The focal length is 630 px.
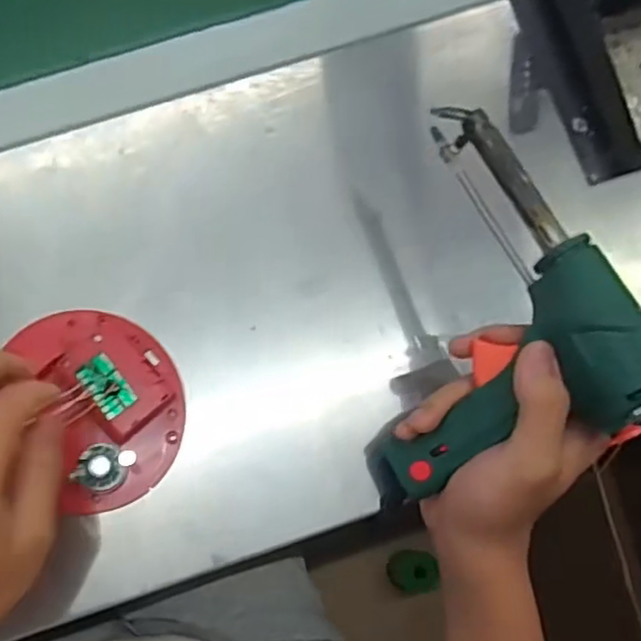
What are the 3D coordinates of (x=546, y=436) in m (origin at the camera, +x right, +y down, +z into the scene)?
(0.108, 0.061, 0.329)

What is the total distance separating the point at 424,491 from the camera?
37.0 cm

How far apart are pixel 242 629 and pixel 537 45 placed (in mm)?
490

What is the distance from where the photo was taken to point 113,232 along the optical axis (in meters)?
0.423

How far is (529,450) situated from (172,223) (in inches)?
10.33

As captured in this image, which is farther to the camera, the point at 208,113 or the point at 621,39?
the point at 621,39

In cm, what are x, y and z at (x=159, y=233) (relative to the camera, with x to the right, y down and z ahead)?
(-11.1, -5.5, 43.1)

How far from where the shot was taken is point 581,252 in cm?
34.8

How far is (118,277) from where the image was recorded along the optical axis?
427mm

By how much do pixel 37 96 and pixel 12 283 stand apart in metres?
0.118

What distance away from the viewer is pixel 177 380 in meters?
0.385

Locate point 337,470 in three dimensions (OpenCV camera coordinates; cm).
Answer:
(1.0, 10.2, 41.7)

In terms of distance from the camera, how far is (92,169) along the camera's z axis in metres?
0.419

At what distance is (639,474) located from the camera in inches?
44.77

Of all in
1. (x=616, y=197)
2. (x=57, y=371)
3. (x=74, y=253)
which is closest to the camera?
(x=57, y=371)

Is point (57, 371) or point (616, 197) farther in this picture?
point (616, 197)

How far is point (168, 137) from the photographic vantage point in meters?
0.438

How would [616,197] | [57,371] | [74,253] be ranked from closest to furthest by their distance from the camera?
[57,371] → [74,253] → [616,197]

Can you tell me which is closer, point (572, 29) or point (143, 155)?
point (143, 155)

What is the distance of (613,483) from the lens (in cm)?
117.7

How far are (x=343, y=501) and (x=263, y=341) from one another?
12.1 cm

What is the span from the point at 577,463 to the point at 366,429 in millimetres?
129

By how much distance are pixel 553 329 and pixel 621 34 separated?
27.7cm
